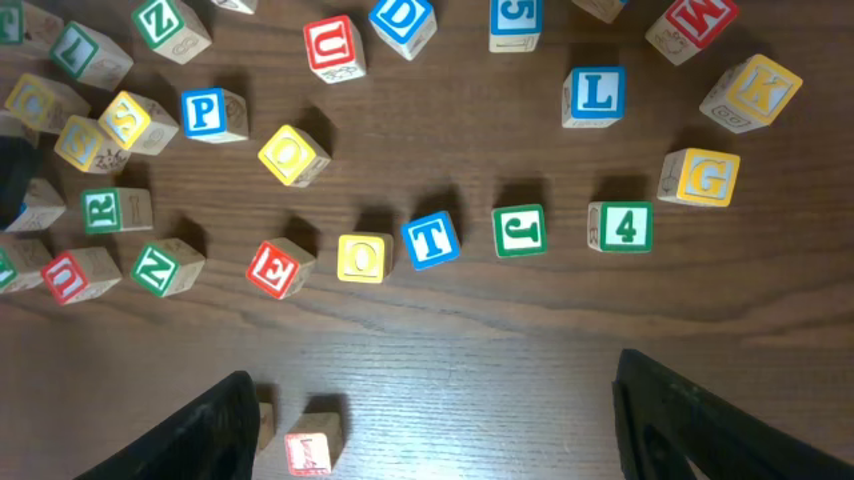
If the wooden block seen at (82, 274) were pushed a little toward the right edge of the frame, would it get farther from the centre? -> No
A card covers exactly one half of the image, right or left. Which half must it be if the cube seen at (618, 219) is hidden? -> Right
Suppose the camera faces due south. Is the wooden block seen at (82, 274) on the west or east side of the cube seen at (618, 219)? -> East
